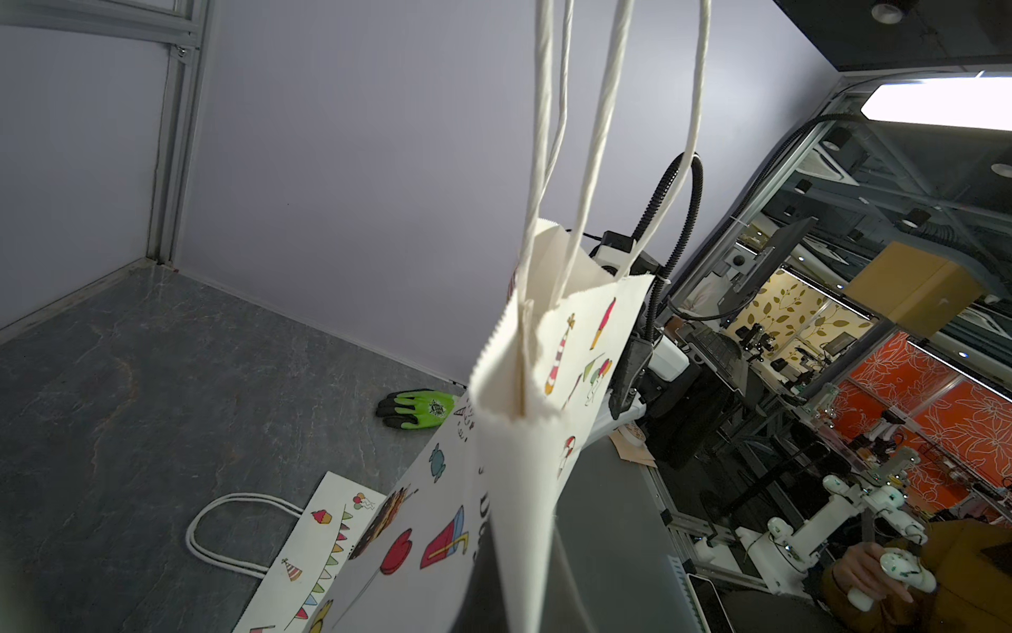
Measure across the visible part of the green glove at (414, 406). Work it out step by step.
Actual size ≈ 7.6 cm
Edges: (413, 389), (417, 428)
Apparent size = sqrt((417 - 413)^2 + (428 - 389)^2) = 39 px
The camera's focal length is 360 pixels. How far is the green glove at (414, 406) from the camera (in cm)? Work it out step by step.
Distance from the camera = focal length * actual size / apparent size = 360 * 7.6 / 39 = 70.2 cm
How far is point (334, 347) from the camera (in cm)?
74.2
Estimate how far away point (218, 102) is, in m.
0.602
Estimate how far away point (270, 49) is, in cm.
57.8
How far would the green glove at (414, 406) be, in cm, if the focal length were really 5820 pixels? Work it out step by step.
Distance from the camera = focal length * actual size / apparent size = 5820 * 7.6 / 39 = 1134.2 cm
